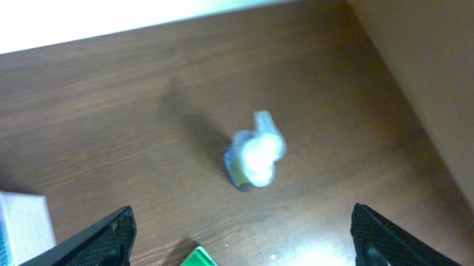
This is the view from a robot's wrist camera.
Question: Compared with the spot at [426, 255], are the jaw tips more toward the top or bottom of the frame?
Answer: top

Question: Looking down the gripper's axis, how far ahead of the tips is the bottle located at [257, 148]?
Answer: 18.4 cm

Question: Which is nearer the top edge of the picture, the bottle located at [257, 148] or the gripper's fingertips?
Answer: the bottle located at [257, 148]

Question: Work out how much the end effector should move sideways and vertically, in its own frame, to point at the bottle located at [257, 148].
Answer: right by 2.6 cm and down by 6.7 cm

